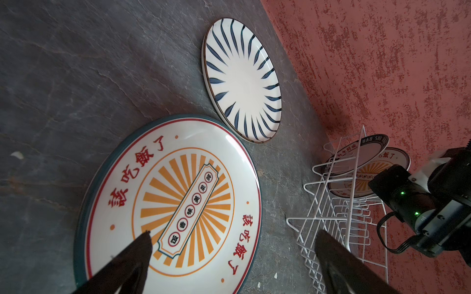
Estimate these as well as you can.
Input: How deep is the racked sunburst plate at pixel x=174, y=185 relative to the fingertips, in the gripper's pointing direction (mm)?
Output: 75 mm
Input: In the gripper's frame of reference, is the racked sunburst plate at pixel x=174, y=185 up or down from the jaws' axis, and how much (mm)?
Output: Down: 22 mm
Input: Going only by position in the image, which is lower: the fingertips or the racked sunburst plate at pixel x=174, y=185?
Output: The fingertips
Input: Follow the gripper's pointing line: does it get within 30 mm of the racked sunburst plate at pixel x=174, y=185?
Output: No
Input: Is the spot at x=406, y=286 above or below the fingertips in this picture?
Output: Below
